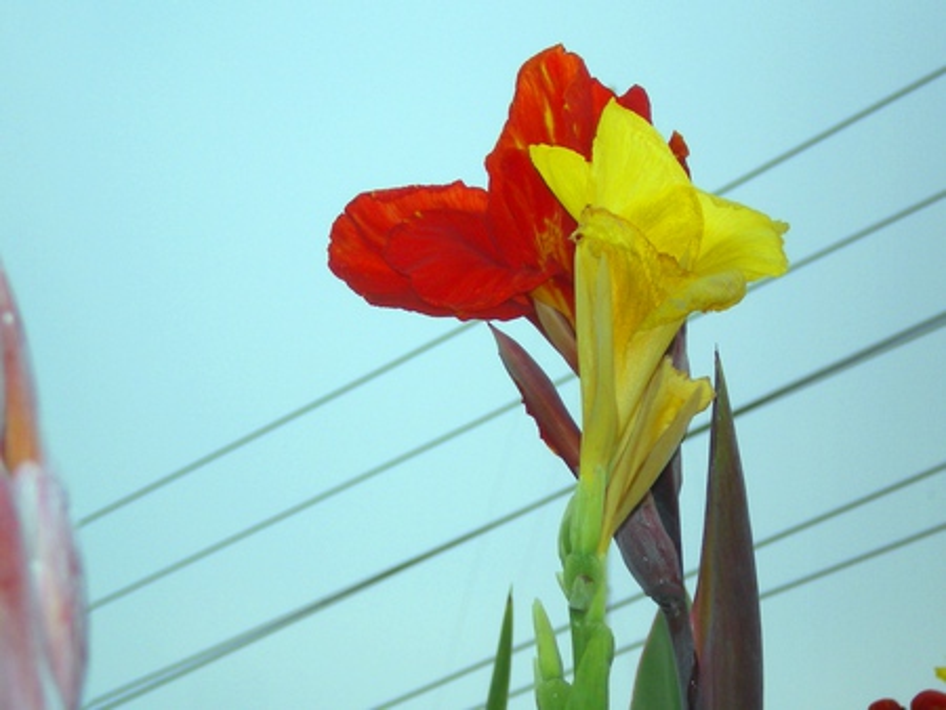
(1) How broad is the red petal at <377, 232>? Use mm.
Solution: It measures about 45 mm.
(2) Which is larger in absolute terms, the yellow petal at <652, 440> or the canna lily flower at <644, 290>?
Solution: The canna lily flower is bigger in reality.
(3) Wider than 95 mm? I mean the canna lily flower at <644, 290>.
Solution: No.
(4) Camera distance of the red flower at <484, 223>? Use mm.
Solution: Depth: 618 mm.
